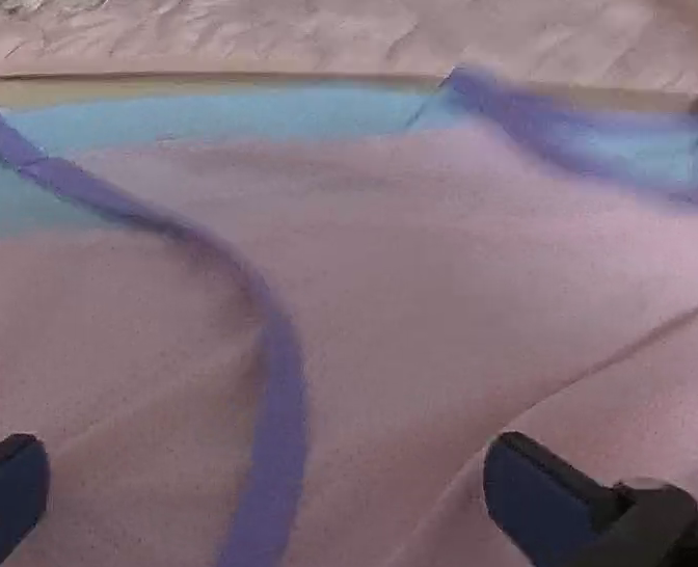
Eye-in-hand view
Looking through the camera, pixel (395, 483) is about 0.165 m away.
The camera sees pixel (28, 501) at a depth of 0.121 m.
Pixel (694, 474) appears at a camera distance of 0.174 m.
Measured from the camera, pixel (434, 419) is 0.179 m away.
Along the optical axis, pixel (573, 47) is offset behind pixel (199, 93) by 0.082 m.
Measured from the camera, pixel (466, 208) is 0.255 m away.
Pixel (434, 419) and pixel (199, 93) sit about 0.172 m from each other.
